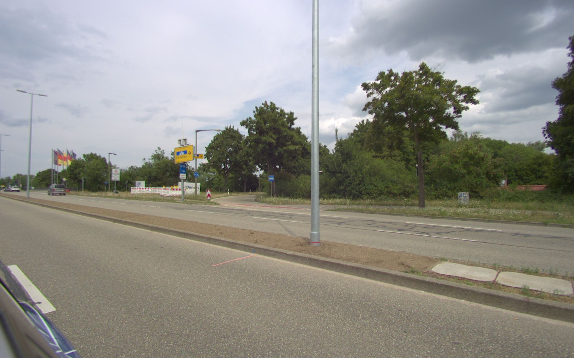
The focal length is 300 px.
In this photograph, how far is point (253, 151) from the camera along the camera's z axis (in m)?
37.7

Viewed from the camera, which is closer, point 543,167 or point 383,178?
point 383,178

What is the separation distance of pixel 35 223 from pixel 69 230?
11.6 ft

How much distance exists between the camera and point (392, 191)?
25.5m

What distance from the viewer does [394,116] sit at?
59.1 feet

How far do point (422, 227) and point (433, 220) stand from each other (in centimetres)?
475

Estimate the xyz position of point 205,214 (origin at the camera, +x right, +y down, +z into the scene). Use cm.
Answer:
(-397, 182, 1535)

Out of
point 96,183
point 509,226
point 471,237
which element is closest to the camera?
point 471,237

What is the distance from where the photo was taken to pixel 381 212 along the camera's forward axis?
1856 cm

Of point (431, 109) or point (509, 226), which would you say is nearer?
point (509, 226)

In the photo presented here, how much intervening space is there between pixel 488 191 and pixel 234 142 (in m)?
47.3

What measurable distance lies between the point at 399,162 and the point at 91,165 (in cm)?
7107

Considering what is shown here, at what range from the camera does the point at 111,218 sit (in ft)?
37.7

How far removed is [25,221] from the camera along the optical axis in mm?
12269

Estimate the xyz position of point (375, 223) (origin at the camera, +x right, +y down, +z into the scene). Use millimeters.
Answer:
(3663, 1756, 11711)

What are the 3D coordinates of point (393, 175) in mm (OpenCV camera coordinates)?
(9774, -177, 26365)

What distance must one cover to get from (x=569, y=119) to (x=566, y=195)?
4752 mm

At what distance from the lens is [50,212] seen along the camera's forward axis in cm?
1646

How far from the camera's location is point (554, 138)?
19.1 m

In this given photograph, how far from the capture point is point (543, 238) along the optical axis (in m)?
8.50

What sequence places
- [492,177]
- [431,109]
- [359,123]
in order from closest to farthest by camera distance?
1. [431,109]
2. [492,177]
3. [359,123]

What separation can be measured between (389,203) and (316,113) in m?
21.0

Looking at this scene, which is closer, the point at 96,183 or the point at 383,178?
the point at 383,178
